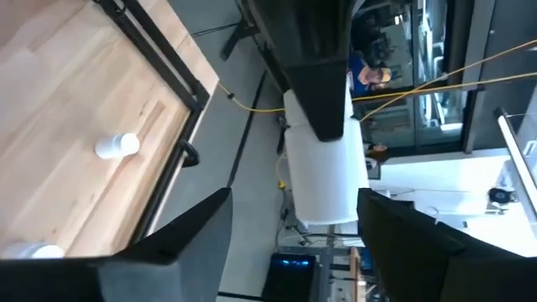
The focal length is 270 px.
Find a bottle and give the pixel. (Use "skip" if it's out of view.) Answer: x=326, y=169
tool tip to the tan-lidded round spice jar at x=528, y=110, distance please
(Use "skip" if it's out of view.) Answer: skip
